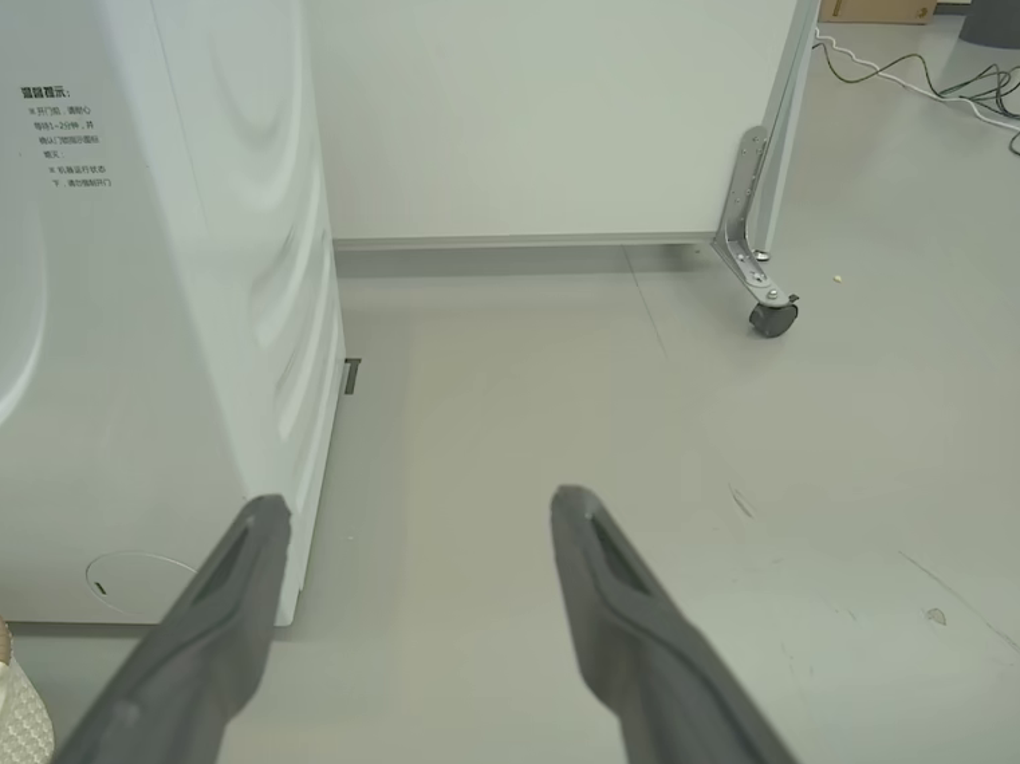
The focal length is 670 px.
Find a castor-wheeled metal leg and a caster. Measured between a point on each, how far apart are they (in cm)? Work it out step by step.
Castor-wheeled metal leg: pixel (748, 260), depth ≈ 97.7 cm
Caster: pixel (772, 316), depth ≈ 91.4 cm
Offset across the image ≈ 9.3 cm
Depth offset = 97.7 - 91.4 = 6.3 cm
Distance = sqrt(offset across the image^2 + depth offset^2) = sqrt(9.3^2 + 6.3^2) = 11.2 cm
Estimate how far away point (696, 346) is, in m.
0.922
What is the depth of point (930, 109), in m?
1.620
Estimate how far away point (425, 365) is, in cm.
91.1
